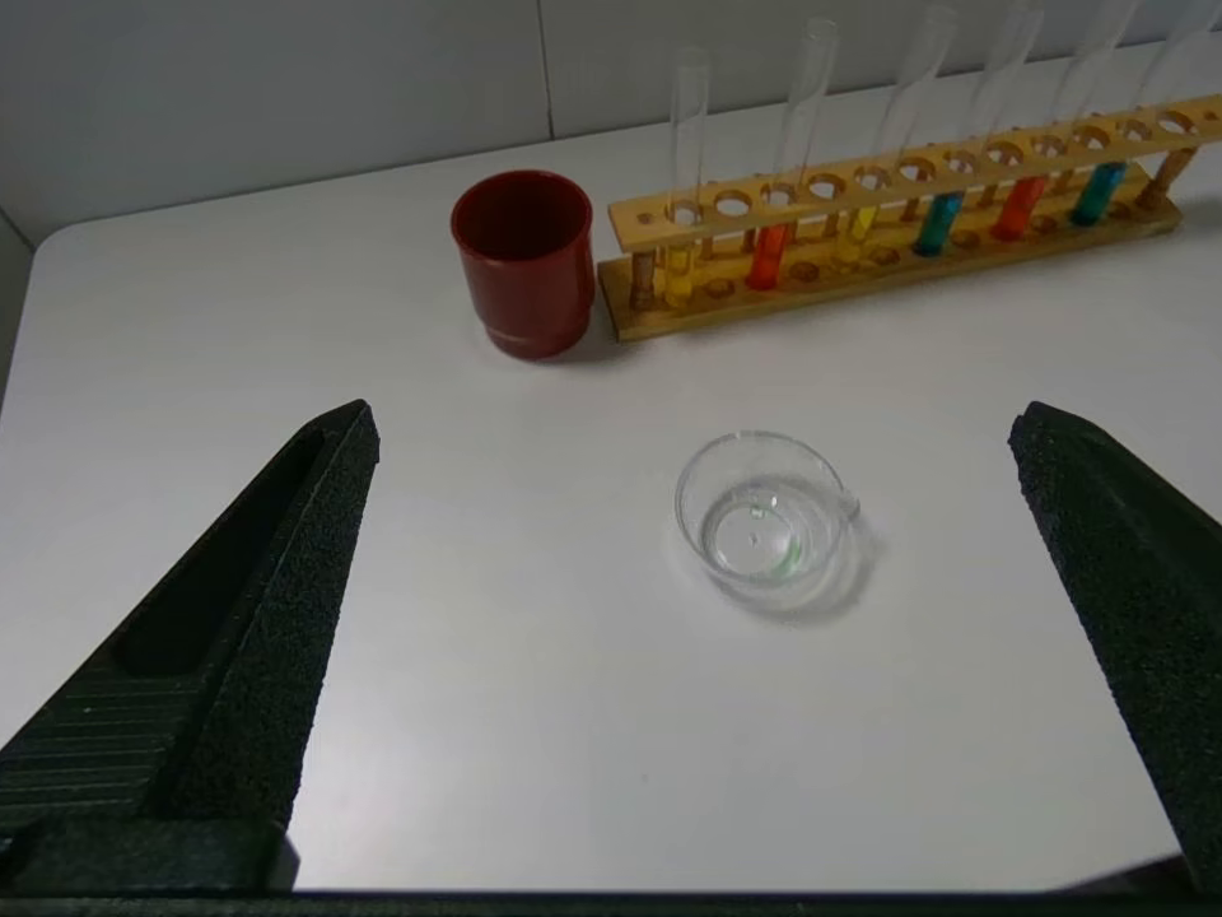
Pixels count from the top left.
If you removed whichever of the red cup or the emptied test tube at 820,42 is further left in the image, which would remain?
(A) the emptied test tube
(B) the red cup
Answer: (A) the emptied test tube
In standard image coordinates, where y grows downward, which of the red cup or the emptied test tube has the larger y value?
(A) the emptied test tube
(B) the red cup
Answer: (B) the red cup
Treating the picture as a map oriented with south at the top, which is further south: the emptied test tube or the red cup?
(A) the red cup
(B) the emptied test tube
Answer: (B) the emptied test tube
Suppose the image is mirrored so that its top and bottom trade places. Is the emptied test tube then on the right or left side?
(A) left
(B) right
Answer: (B) right
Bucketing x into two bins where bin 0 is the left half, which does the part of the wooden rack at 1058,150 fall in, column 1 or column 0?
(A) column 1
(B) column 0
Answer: (A) column 1
